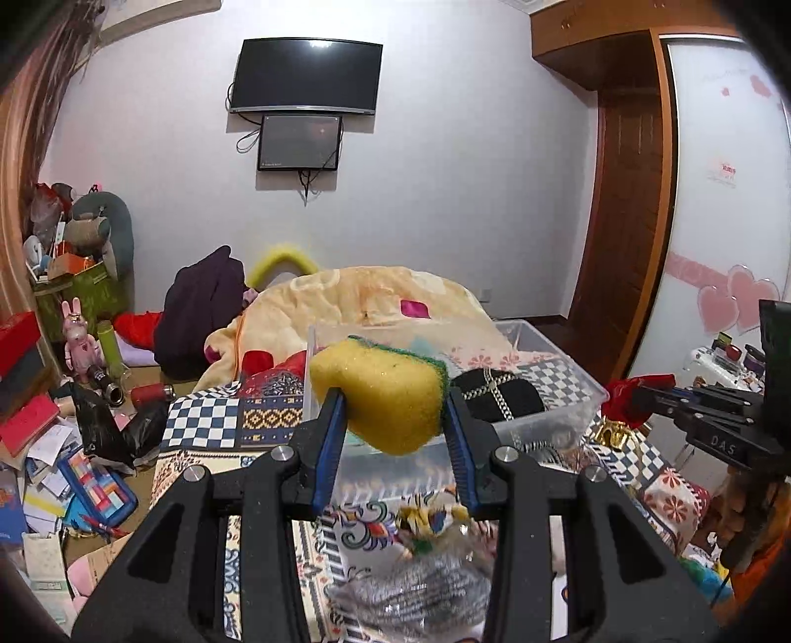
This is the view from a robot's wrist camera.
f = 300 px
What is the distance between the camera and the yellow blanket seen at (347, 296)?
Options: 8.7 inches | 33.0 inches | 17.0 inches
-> 33.0 inches
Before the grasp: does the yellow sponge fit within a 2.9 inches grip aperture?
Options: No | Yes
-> Yes
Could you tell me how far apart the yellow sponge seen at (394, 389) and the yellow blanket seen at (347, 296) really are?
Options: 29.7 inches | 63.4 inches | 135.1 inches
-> 29.7 inches
